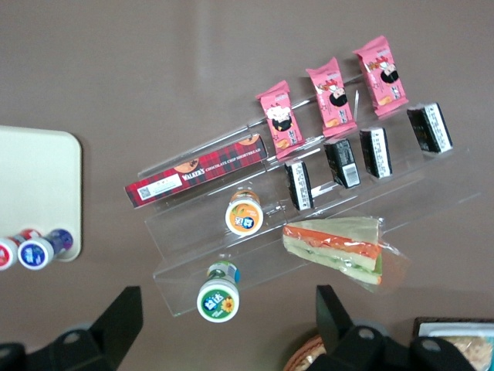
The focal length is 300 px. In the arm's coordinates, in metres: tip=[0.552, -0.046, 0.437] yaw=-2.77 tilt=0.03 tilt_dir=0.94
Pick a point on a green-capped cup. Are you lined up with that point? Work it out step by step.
Green-capped cup: at (218, 301)
Where the gripper would land: (252, 181)
Error right in the picture: about -0.042 m
Error up in the picture: about -0.127 m
Picture right, in the arm's axes = (cos(yaw), sin(yaw)) = (cos(-2.77), sin(-2.77)) = (-0.932, -0.363)
Picture up, in the arm's axes = (-sin(yaw), cos(yaw)) = (0.363, -0.932)
Move = error right * picture right + error up * picture up = -0.042 * (-0.932, -0.363) + (-0.127) * (0.363, -0.932) = (-0.007, 0.134) m
Target = tip + move = (0.552, -0.046) + (-0.007, 0.134) = (0.545, 0.088) m
Distance to move = sqrt((-0.007)^2 + 0.134^2) = 0.134 m
Lined up (within 0.02 m)? 0.134 >= 0.02, so no
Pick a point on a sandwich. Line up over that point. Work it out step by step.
Sandwich: at (335, 246)
Where the gripper would land: (252, 181)
Error right in the picture: about 0.112 m
Error up in the picture: about -0.062 m
Picture right, in the arm's axes = (cos(yaw), sin(yaw)) = (cos(-2.77), sin(-2.77)) = (-0.932, -0.363)
Picture up, in the arm's axes = (-sin(yaw), cos(yaw)) = (0.363, -0.932)
Move = error right * picture right + error up * picture up = 0.112 * (-0.932, -0.363) + (-0.062) * (0.363, -0.932) = (-0.127, 0.017) m
Target = tip + move = (0.552, -0.046) + (-0.127, 0.017) = (0.425, -0.029) m
Distance to move = sqrt((-0.127)^2 + 0.017^2) = 0.128 m
Lined up before moving (within 0.02 m)? 0.128 >= 0.02, so no
